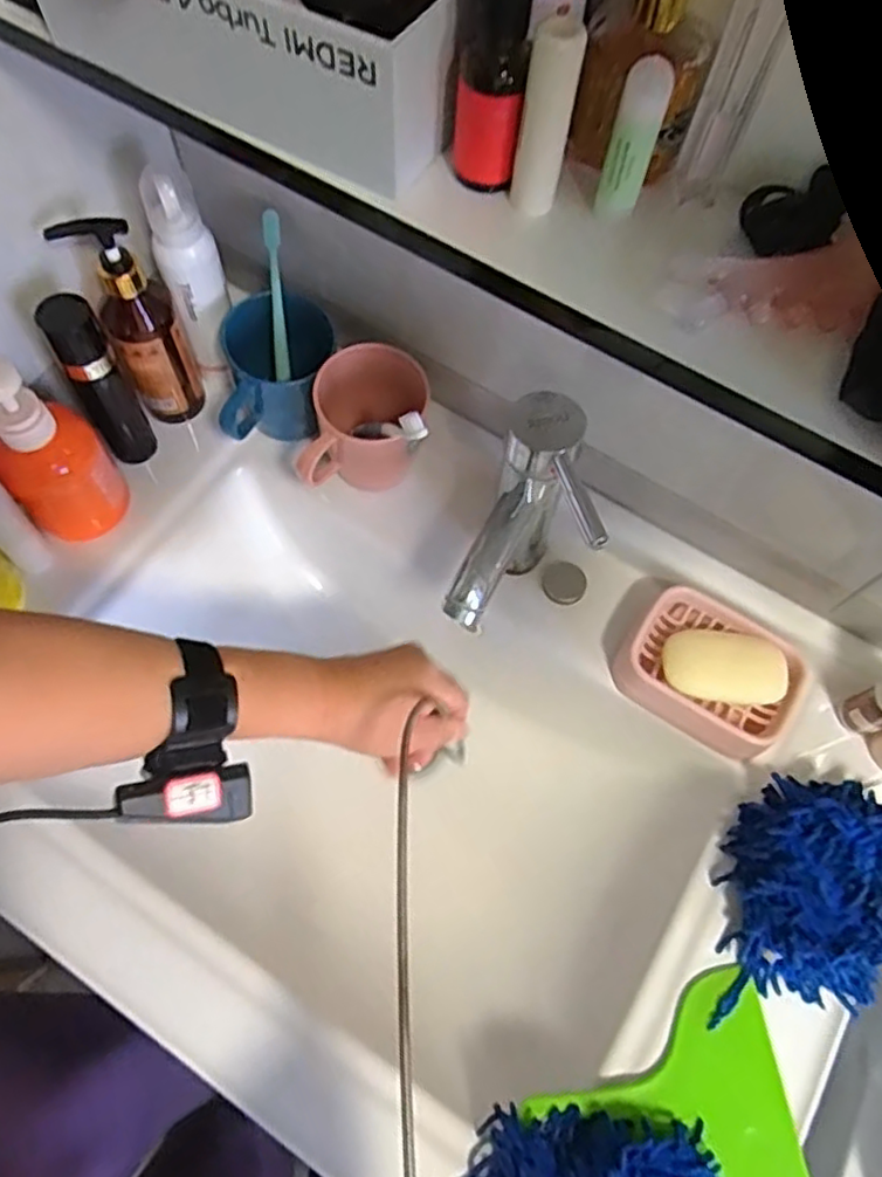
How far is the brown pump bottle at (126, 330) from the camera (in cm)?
56.0
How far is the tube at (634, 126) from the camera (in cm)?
28.6
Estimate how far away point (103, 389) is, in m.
0.549
